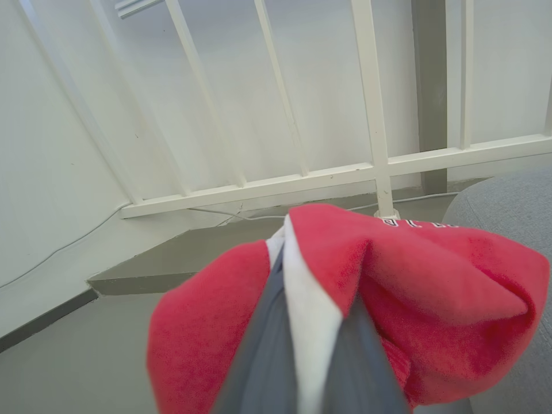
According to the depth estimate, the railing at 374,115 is 64 centimeters from the camera.
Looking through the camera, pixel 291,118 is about 70 centimeters away.
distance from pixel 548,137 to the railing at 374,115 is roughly 39 centimeters
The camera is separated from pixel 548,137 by 57 centimeters.
